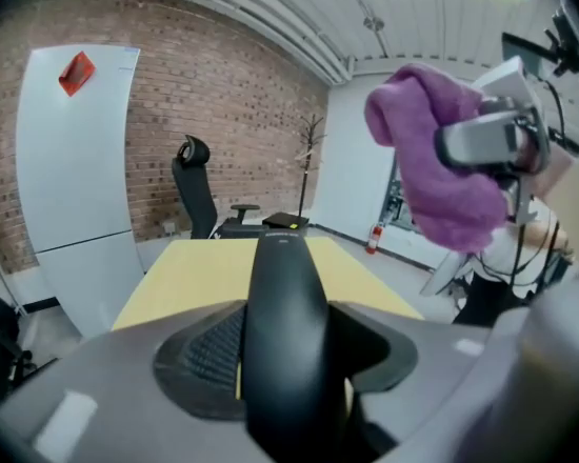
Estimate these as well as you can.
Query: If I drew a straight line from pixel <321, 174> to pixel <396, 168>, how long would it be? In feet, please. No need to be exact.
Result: 4
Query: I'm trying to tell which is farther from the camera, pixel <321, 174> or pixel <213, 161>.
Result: pixel <321, 174>
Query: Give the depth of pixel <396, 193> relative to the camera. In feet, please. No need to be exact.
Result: 7
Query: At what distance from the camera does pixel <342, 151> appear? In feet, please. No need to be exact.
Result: 7
